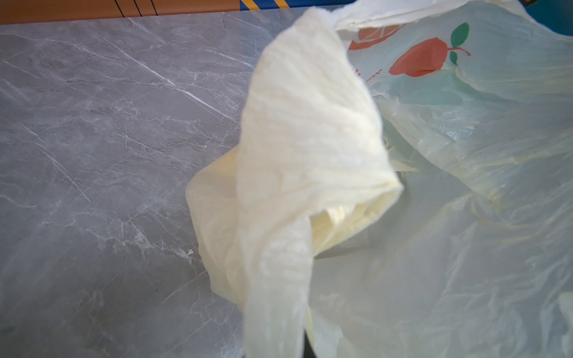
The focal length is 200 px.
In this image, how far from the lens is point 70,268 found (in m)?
0.245

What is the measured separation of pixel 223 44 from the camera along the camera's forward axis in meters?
0.438

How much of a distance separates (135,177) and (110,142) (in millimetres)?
78

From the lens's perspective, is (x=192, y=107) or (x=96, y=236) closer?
(x=96, y=236)

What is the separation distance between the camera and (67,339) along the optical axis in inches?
8.61

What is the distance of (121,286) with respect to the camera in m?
0.242

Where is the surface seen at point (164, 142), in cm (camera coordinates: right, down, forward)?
(-18.7, -5.0, 32.7)

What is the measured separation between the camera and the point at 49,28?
16.31 inches

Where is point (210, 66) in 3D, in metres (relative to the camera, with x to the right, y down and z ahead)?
(-0.140, -0.206, 0.407)

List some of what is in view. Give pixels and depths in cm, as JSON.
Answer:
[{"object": "grey marble-patterned worktop", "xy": [109, 154], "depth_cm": 31.0}]

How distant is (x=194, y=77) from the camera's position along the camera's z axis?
39.1 centimetres

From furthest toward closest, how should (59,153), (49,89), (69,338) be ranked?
(49,89), (59,153), (69,338)

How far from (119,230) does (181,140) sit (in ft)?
0.478

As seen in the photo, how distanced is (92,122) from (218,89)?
0.210 m

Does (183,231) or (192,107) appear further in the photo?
(192,107)

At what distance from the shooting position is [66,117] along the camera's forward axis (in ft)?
1.084

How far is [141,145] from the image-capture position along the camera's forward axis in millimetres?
321

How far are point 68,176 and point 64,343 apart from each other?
0.198m
